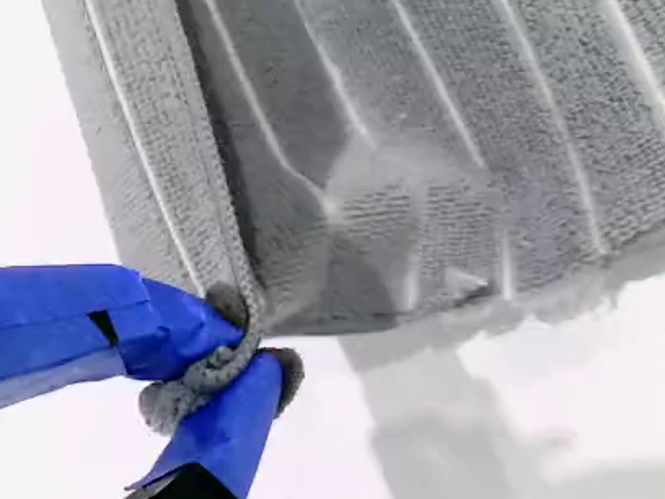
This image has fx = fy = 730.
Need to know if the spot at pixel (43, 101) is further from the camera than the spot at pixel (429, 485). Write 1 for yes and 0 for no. 1
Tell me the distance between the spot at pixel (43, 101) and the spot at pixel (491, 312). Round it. Close to 22 centimetres.
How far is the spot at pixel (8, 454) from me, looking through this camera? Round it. I'd estimate 32 centimetres.
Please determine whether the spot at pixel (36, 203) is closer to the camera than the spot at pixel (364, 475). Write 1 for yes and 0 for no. 0
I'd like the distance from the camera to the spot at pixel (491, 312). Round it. I'd say 21 centimetres.
